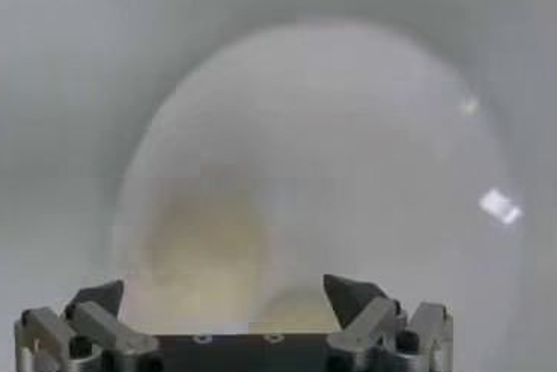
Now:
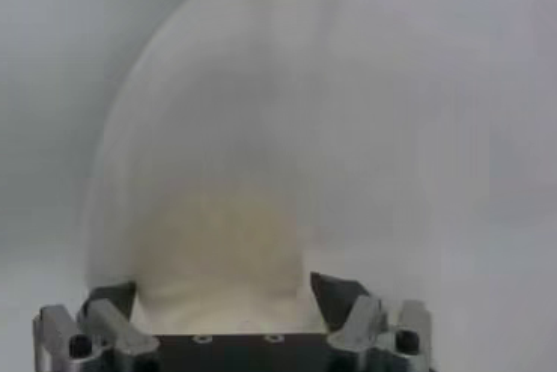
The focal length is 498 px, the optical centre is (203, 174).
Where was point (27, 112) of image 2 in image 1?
[78, 135]
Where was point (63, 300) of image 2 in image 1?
[91, 270]
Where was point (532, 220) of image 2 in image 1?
[432, 242]
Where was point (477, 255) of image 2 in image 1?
[391, 264]
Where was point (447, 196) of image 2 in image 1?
[372, 219]
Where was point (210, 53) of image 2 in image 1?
[209, 105]
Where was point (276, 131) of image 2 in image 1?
[251, 163]
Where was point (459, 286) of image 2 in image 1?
[377, 286]
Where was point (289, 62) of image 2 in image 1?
[264, 115]
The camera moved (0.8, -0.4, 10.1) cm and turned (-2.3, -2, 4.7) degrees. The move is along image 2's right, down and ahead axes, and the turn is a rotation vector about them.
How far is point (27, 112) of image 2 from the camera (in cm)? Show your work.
Match in image 1: (78, 135)
Lens distortion: small
Corrected for the turn = (78, 135) rotated by (2.3, 2, -4.7) degrees = (92, 125)
Shift in x = 92 - 27 = 65 px
Pixels from centre = 92 - 203 = -111 px
Depth = (focal length * move right - pixels from centre * move ahead) / shift = (498 * 0.8 - (-111) * 10.1) / 65 = (398.4 - (-1121.1)) / 65 = 1519.5 / 65 = 23.4 cm
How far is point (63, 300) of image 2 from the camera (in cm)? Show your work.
Match in image 1: (91, 270)
Lens distortion: small
Corrected for the turn = (91, 270) rotated by (2.3, 2, -4.7) degrees = (117, 257)
Shift in x = 117 - 63 = 54 px
Pixels from centre = 117 - 203 = -86 px
Depth = (focal length * move right - pixels from centre * move ahead) / shift = (498 * 0.8 - (-86) * 10.1) / 54 = (398.4 - (-868.6)) / 54 = 1267 / 54 = 23.5 cm
